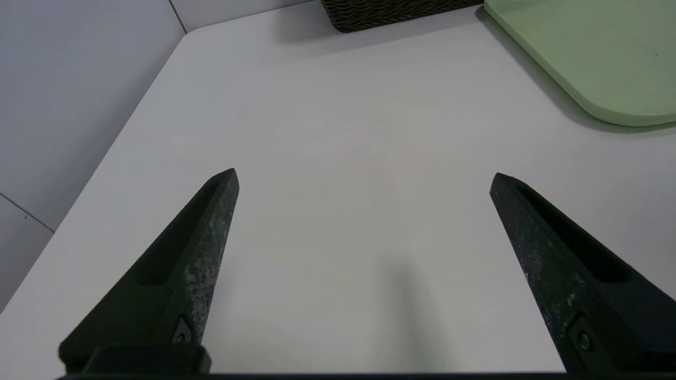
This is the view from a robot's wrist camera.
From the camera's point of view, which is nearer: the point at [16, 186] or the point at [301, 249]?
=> The point at [301, 249]
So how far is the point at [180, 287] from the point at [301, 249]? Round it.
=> 14 cm
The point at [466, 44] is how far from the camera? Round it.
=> 35 cm
